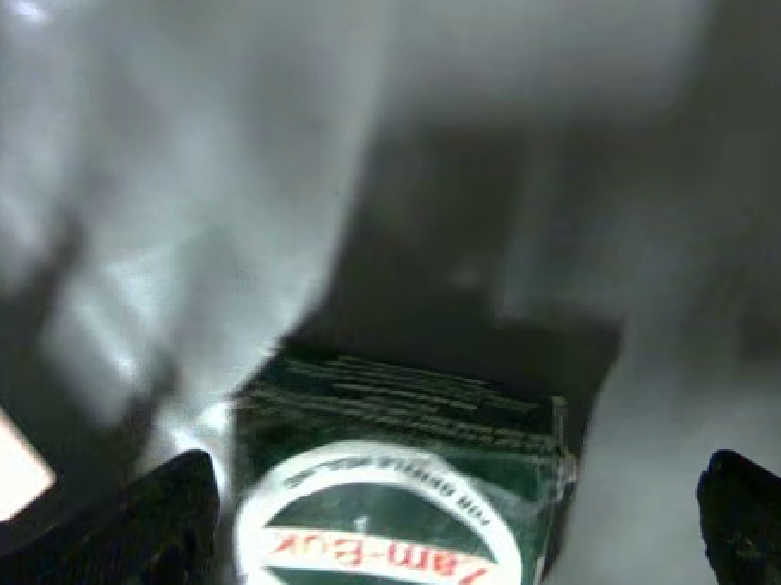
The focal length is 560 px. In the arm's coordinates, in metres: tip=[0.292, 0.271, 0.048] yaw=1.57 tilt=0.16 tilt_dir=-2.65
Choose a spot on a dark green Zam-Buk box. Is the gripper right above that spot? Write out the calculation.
Dark green Zam-Buk box: pixel (399, 477)
Where the gripper would land: (449, 466)
Gap right in the image ≈ -0.010 m
Gap up in the image ≈ -0.003 m
Image right, in the arm's axes = (cos(yaw), sin(yaw)) = (cos(1.57), sin(1.57)) = (0.001, 1.000)
Image up, in the arm's axes = (-sin(yaw), cos(yaw)) = (-1.000, 0.001)
Move = gap right × image right + gap up × image up = -0.010 × (0.001, 1.000) + (-0.003) × (-1.000, 0.001) = (0.003, -0.010) m
Goal = tip + move = (0.292, 0.271) + (0.003, -0.010) = (0.295, 0.261) m
Distance to move = √(0.003² + (-0.010)²) = 0.010 m
Lined up (within 0.02 m)? 0.010 < 0.02, so yes
